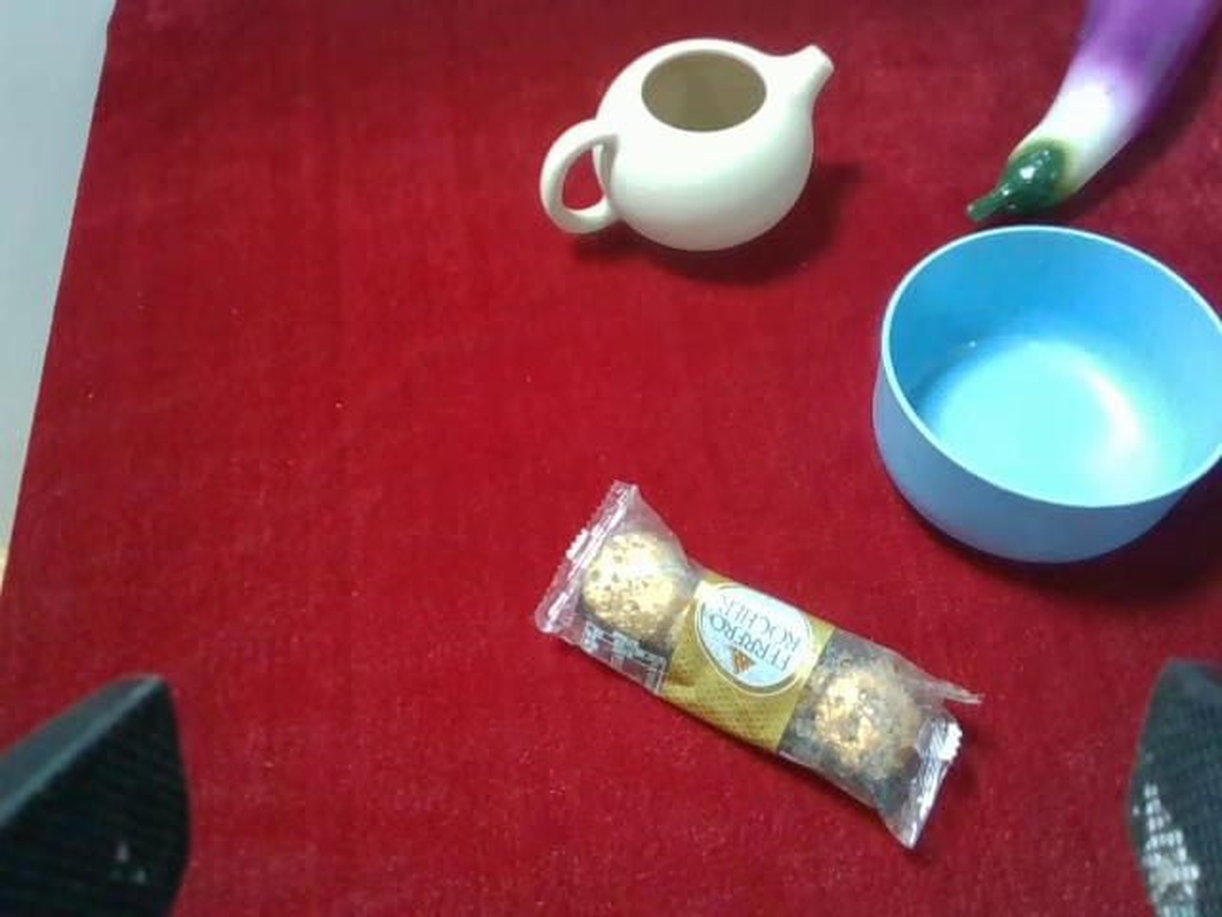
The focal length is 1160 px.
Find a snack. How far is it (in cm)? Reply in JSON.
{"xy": [804, 688], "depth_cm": 34.2}
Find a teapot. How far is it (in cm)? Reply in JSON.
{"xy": [697, 134], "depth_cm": 43.5}
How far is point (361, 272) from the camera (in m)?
0.482
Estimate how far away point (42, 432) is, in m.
0.444
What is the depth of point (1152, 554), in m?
0.399
